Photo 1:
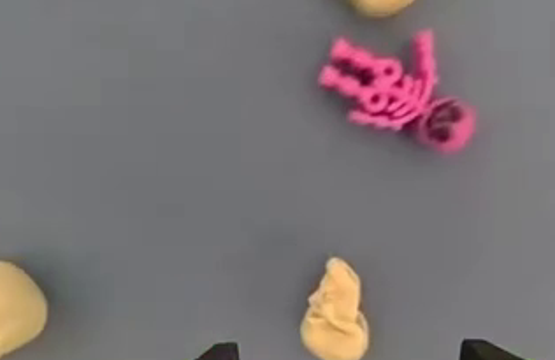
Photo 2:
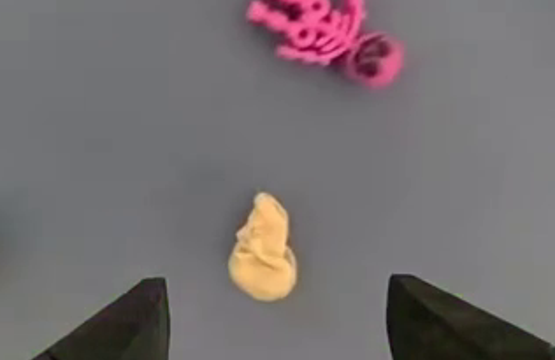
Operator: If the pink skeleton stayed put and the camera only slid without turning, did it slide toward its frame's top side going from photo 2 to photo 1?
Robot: Yes
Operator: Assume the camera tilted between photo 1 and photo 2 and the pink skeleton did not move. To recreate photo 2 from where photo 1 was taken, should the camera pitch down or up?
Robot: Down
